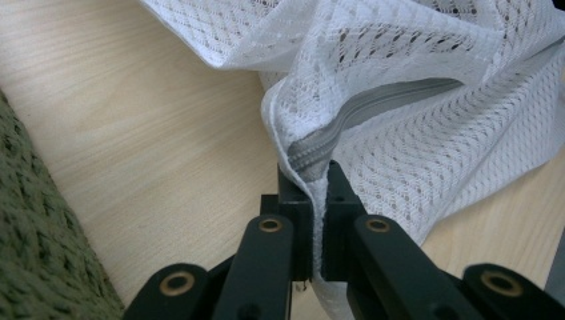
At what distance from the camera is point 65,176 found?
145mm

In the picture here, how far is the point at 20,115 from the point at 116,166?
61mm

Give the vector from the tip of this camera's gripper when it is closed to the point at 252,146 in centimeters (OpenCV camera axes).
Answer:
(-2.8, -1.6, 6.6)

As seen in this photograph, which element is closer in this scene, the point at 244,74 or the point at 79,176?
the point at 79,176

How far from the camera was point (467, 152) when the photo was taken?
172 mm

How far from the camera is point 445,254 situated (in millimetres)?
167

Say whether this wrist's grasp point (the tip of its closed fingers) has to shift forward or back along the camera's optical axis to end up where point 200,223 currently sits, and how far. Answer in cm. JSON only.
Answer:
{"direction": "forward", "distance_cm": 3.4}

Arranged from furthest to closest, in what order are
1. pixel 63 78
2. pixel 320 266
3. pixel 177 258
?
1. pixel 63 78
2. pixel 177 258
3. pixel 320 266

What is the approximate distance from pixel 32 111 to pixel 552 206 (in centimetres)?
34.2

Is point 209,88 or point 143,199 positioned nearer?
point 143,199

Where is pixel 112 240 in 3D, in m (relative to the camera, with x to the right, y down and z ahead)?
(-0.079, 0.038, 0.134)

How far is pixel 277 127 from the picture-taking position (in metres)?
0.094

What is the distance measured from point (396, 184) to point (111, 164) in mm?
154

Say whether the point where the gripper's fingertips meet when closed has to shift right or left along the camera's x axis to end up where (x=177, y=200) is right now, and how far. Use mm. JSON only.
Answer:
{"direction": "left", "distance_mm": 64}

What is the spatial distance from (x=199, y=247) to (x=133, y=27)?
175mm

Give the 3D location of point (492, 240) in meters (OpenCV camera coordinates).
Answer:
(0.131, 0.050, 0.179)

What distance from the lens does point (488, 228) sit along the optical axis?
18.4 cm

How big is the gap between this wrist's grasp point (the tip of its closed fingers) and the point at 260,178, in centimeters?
6.0

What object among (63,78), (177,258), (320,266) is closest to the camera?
(320,266)

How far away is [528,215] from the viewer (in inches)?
7.77

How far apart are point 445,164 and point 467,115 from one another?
47 mm

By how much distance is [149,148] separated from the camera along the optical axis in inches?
6.44

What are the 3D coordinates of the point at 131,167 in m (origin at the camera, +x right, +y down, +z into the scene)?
(-0.081, 0.004, 0.155)

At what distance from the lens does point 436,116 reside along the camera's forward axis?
18.3 centimetres

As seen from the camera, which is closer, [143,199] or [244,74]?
[143,199]

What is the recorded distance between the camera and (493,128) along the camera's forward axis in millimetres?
185
